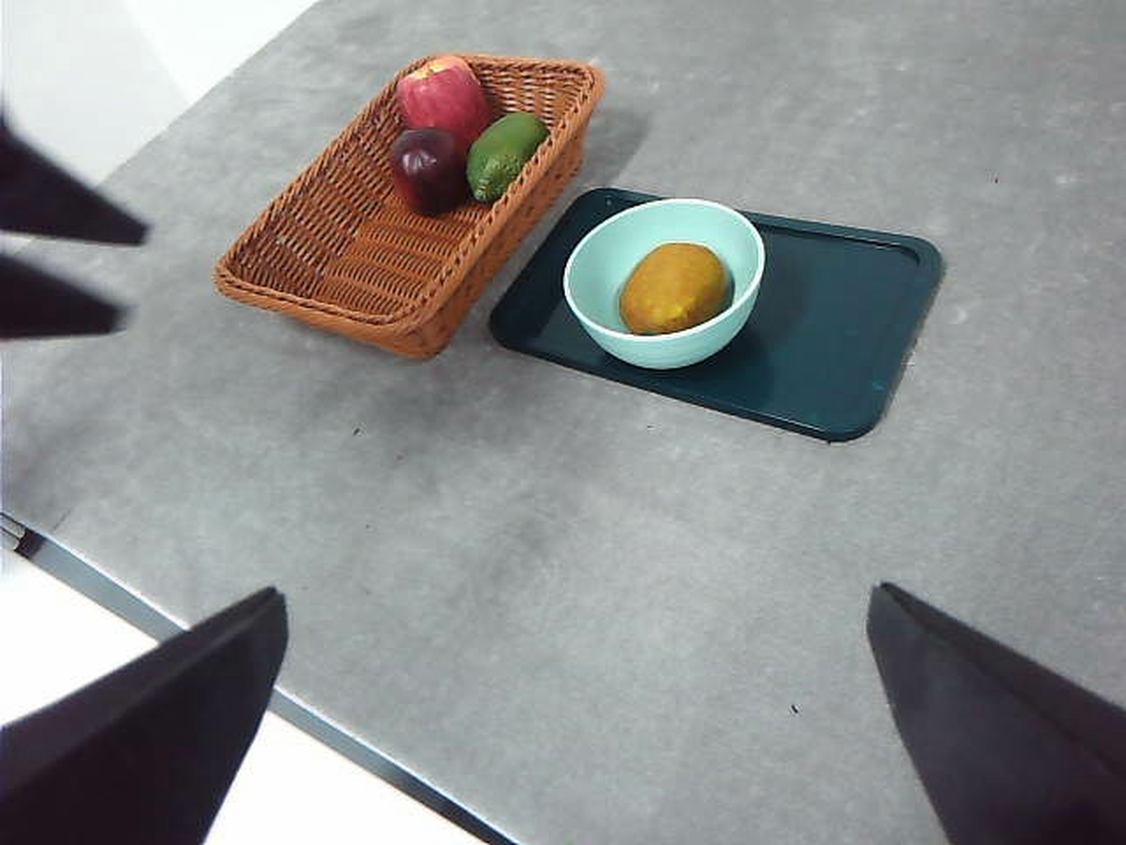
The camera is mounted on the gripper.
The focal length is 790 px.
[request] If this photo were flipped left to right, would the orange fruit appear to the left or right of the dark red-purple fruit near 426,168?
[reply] left
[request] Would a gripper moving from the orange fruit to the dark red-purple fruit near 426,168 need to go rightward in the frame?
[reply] no
